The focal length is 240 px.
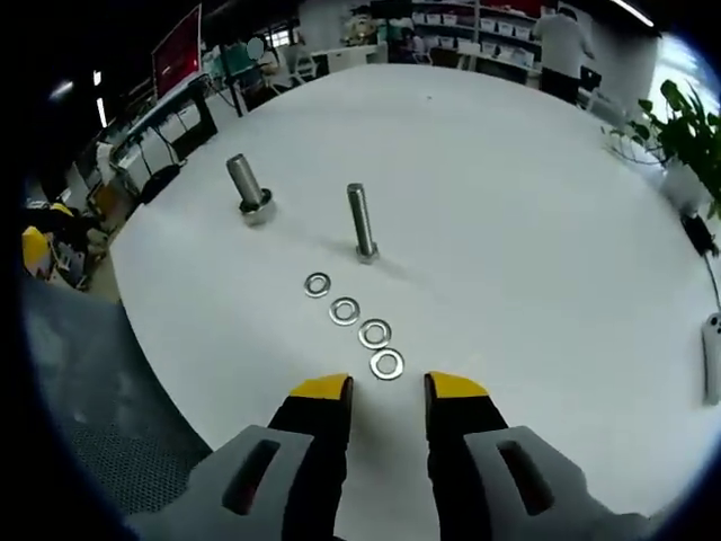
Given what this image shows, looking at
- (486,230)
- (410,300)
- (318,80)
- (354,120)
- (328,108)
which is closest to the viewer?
(410,300)

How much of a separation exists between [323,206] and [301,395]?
0.165 metres

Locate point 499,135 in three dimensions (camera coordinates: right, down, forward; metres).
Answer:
(0.179, -0.200, 0.281)

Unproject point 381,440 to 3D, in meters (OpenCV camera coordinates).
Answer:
(0.001, 0.091, 0.104)

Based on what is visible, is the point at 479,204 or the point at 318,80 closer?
the point at 479,204

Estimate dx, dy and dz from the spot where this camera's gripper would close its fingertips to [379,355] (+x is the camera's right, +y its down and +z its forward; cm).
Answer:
(-1.1, -0.6, 0.5)

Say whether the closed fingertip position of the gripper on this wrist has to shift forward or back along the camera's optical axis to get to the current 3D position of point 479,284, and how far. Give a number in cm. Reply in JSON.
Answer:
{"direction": "forward", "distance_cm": 2.5}

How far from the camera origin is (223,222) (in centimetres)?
21.4

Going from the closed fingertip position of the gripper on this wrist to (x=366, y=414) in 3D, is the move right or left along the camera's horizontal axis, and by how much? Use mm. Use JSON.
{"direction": "left", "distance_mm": 18}

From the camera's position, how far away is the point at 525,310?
13.8cm

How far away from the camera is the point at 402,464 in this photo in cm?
9.5

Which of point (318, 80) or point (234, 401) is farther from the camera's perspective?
point (318, 80)

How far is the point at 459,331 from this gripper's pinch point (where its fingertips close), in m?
0.042

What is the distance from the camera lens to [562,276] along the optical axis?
0.488 ft

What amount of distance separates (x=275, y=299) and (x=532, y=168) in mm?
309

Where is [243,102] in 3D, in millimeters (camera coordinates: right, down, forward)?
(-1230, -1535, 1509)

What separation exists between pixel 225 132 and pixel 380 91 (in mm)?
379

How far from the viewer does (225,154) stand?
0.325 metres

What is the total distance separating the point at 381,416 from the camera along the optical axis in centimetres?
11.2

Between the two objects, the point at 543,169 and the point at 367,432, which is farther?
the point at 543,169

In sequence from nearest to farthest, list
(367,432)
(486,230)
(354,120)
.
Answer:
1. (367,432)
2. (486,230)
3. (354,120)

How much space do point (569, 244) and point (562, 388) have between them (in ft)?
0.423

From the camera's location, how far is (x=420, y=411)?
112 mm

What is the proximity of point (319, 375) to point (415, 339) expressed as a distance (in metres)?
0.061

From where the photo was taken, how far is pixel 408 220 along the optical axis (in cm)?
19.0

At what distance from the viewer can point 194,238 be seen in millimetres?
207

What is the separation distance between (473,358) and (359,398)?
6.9 centimetres
